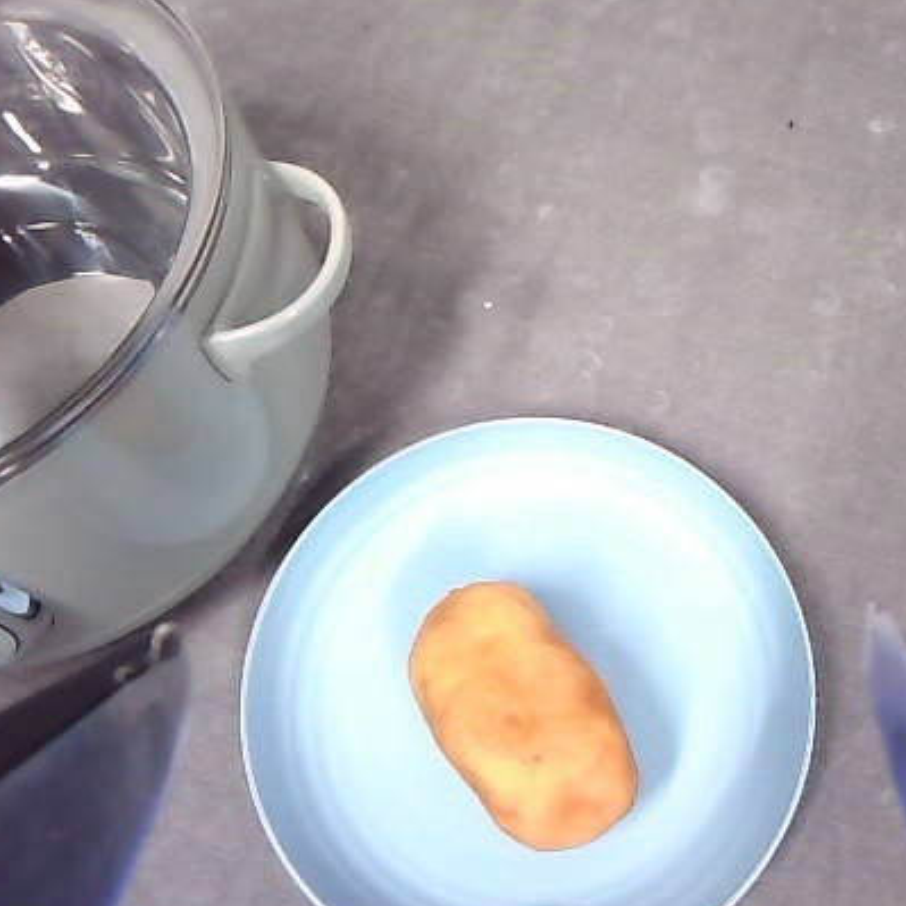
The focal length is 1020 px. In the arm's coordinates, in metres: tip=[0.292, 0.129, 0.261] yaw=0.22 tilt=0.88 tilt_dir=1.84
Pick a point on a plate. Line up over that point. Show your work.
Plate: pixel (700, 575)
Spot straight below the gripper: (572, 887)
Gap right in the image ≈ 0.049 m
Gap up in the image ≈ 0.106 m
Image right, in the arm's axes = (cos(yaw), sin(yaw)) = (cos(0.22), sin(0.22)) = (0.976, 0.218)
Image up, in the arm's axes = (-sin(yaw), cos(yaw)) = (-0.218, 0.976)
Move = gap right · image right + gap up · image up = 0.049 · (0.976, 0.218) + 0.106 · (-0.218, 0.976) = (0.025, 0.114) m
New position = tip + move = (0.292, 0.129) + (0.025, 0.114) = (0.317, 0.243) m
Distance to move = √(0.025² + 0.114²) = 0.117 m
Lined up to begin with (within 0.02 m)? 0.117 ≥ 0.02, so no
